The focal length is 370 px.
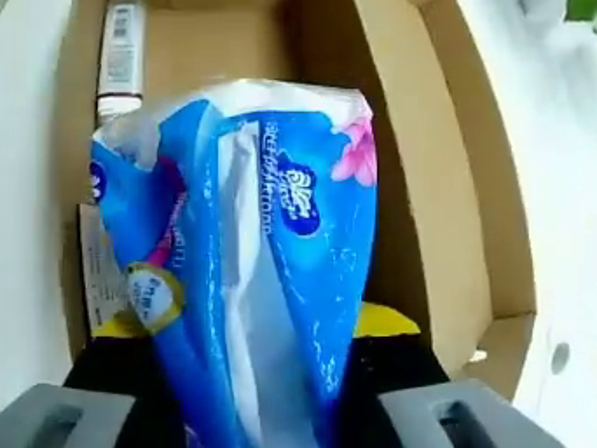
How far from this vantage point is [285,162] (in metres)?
0.09

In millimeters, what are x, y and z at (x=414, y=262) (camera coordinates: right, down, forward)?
(57, 21, 176)

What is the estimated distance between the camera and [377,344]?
87 millimetres

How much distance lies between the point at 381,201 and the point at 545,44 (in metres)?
0.46

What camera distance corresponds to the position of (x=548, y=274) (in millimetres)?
332

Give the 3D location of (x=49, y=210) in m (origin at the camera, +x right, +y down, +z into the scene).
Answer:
(-0.154, -0.001, 0.194)

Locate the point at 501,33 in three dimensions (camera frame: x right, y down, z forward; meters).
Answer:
(0.268, -0.220, 0.370)

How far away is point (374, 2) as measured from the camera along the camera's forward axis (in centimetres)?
20.5

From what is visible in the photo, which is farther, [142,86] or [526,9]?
[526,9]

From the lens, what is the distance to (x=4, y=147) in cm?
18.5

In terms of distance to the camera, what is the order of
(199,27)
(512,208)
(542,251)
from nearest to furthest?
(199,27) → (512,208) → (542,251)

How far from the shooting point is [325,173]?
0.299 ft

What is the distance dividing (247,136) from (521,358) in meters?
0.23

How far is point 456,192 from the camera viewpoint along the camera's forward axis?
235mm

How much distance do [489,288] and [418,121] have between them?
16.2 centimetres

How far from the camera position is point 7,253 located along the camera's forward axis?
0.594 ft

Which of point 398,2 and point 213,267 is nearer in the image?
point 213,267

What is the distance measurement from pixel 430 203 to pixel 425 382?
13.8 centimetres

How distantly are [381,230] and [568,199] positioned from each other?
335 millimetres

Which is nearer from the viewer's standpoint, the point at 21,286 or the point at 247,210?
the point at 247,210

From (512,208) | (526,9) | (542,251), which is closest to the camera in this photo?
(512,208)

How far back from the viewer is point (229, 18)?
0.25 m

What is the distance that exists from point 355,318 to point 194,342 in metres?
0.04
